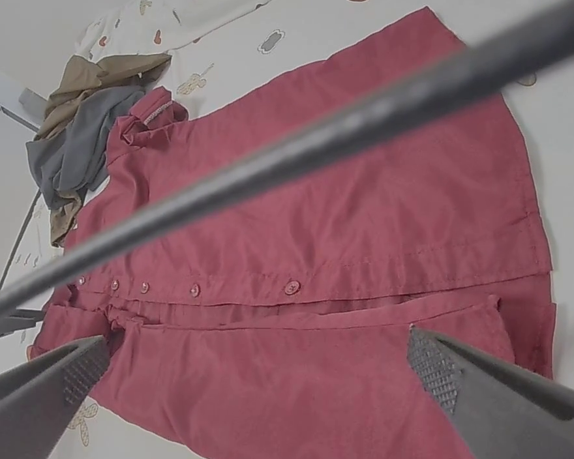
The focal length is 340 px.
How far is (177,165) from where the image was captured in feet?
1.367

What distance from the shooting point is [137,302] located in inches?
14.30

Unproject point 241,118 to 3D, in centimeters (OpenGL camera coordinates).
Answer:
(-5.2, 12.5, -36.9)

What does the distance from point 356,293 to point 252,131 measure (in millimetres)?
215

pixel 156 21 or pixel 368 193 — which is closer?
pixel 368 193

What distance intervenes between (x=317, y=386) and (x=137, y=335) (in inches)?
8.15

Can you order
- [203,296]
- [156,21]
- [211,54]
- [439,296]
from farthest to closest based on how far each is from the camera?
[156,21] > [211,54] > [203,296] > [439,296]

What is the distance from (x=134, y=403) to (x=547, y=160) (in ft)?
1.189

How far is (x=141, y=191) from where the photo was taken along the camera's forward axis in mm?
446

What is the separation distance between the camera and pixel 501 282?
0.163 m

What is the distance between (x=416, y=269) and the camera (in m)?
0.194

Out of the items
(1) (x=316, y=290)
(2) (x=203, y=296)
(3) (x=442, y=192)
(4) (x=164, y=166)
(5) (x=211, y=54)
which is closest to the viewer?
(3) (x=442, y=192)

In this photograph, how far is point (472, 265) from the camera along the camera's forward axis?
0.174m

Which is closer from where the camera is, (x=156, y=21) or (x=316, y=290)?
(x=316, y=290)

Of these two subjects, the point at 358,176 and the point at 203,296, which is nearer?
the point at 358,176

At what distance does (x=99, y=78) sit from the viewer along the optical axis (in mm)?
596

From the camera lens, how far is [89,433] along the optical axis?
0.337 metres

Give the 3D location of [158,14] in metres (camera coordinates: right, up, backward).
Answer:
(-0.360, 0.597, -0.788)

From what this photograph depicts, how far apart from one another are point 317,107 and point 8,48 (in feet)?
7.137

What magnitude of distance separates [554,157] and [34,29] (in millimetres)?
2038

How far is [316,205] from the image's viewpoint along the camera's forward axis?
10.20 inches

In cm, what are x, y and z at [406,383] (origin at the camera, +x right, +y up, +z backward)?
(5.6, -7.3, -15.3)

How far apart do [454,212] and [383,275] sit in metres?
0.056
